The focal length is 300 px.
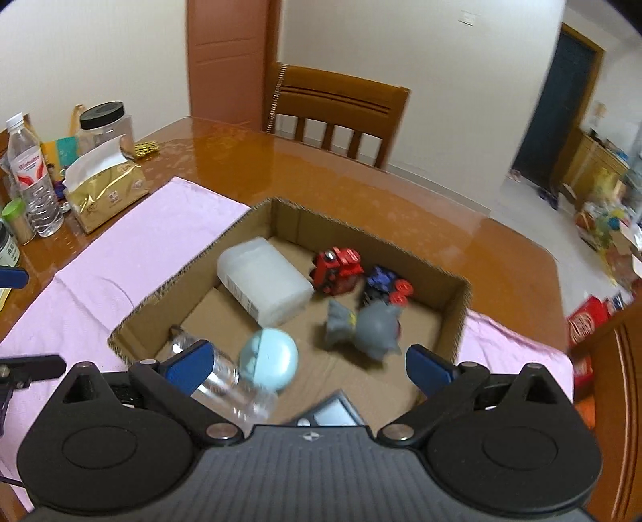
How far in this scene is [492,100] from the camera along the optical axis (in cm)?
132.9

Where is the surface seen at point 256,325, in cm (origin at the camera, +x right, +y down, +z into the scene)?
(-5.4, 4.9, 29.1)

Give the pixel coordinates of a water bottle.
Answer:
(34, 177)

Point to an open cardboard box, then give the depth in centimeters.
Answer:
(457, 321), 26.2 centimeters

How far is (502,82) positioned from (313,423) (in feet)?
6.454

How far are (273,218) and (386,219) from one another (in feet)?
0.622

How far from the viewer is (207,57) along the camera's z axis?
1284 mm

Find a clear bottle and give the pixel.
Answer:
(224, 386)

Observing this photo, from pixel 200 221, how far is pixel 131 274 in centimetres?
12.8

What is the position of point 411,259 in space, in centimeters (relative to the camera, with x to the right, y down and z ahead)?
(10.8, -1.8, 30.7)

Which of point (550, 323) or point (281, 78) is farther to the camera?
point (281, 78)

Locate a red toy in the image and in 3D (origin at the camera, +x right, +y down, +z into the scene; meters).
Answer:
[337, 269], at (0.027, -0.006, 0.300)

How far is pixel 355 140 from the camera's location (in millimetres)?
764

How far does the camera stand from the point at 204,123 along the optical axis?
65.2 centimetres

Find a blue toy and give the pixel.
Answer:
[381, 281]

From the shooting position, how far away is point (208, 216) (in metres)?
0.415

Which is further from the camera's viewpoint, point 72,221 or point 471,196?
point 471,196

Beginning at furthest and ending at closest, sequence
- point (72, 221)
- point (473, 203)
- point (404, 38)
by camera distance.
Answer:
point (473, 203) → point (404, 38) → point (72, 221)

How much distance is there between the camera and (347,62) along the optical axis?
63.33 inches

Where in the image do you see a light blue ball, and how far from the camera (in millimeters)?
(271, 359), 247 millimeters

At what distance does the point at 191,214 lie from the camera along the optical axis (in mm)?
417

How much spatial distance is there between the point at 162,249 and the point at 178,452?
370mm

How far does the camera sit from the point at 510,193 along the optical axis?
7.290 feet
